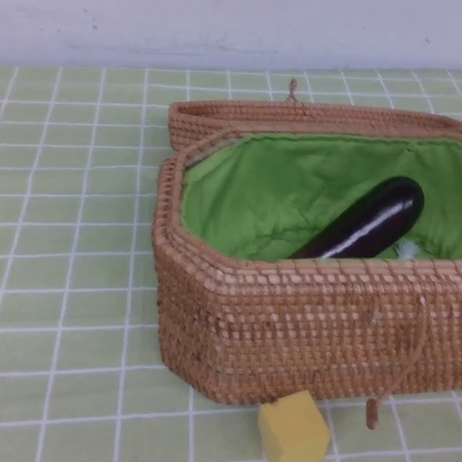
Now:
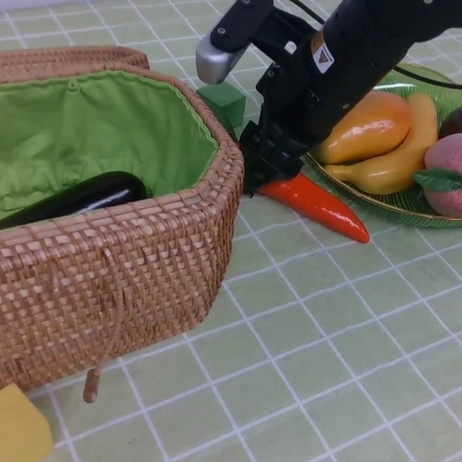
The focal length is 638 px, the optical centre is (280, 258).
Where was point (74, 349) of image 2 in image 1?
[359, 376]
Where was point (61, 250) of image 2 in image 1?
[385, 288]
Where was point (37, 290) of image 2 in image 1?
[354, 317]
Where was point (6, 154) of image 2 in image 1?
[335, 193]
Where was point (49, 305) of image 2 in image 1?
[357, 332]
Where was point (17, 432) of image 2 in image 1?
[304, 434]
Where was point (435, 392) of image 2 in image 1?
out of view
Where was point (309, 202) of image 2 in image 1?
out of view
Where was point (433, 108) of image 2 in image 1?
out of view
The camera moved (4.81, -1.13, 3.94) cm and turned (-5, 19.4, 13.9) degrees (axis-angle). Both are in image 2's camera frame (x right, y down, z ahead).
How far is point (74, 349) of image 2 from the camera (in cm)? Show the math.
Same point in image 1: (359, 376)
Lens distortion: small
Corrected for the turn = (359, 376) rotated by (5, -19.4, -13.9) degrees = (162, 324)
Disparity in x = 162 - 74 = 88 px
Pixels from centre = 162 - 280 = -118 px
Depth = (focal length × move right - pixels from centre × move ahead) / disparity = (638 × 4.81 - (-118) × 3.94) / 88 = (3068.78 - (-464.92)) / 88 = 3533.7 / 88 = 40.2 cm
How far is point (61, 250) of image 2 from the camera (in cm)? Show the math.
Same point in image 1: (385, 288)
Lens distortion: small
Corrected for the turn = (385, 288) rotated by (5, -19.4, -13.9) degrees = (166, 233)
Disparity in x = 166 - 61 = 105 px
Pixels from centre = 166 - 280 = -114 px
Depth = (focal length × move right - pixels from centre × move ahead) / disparity = (638 × 4.81 - (-114) × 3.94) / 105 = (3068.78 - (-449.16)) / 105 = 3517.94 / 105 = 33.5 cm
